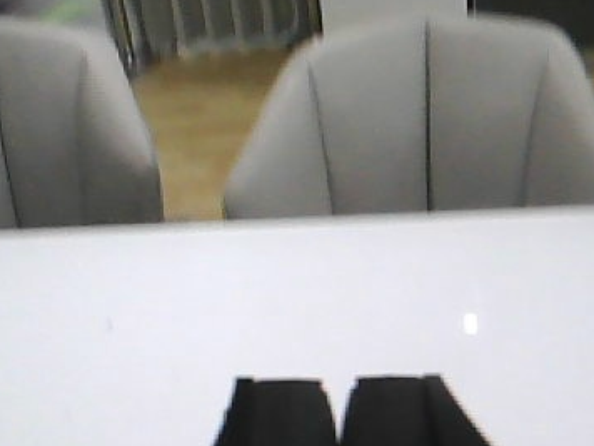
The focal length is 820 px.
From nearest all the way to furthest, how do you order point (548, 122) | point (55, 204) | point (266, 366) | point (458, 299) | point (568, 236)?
point (266, 366) → point (458, 299) → point (568, 236) → point (548, 122) → point (55, 204)

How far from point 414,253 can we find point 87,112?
0.552 metres

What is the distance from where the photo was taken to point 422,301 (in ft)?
2.390

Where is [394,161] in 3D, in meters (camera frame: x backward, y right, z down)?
(-1.030, 0.123, -0.078)

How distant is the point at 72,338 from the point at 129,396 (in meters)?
0.107

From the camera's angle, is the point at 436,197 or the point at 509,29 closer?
the point at 509,29

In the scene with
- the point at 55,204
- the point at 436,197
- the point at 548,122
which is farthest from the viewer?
the point at 55,204

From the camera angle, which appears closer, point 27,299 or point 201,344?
point 201,344

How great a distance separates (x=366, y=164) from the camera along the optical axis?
40.50 inches

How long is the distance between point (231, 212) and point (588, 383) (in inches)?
18.82

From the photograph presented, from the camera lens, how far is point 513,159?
976 mm

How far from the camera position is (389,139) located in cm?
102.4

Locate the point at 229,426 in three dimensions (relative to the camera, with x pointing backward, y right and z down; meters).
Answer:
(-0.100, -0.008, 0.025)

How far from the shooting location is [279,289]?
76.8 cm

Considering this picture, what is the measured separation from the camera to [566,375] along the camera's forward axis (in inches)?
24.76

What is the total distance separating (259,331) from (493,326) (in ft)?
0.656

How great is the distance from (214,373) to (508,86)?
512mm

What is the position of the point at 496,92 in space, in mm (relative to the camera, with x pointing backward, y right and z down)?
(-969, 237, -155)

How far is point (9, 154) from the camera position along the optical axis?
122.8cm

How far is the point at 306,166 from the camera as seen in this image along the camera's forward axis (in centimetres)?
101.6

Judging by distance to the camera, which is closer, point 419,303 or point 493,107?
point 419,303

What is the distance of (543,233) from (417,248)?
0.125 metres

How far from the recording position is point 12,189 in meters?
1.247
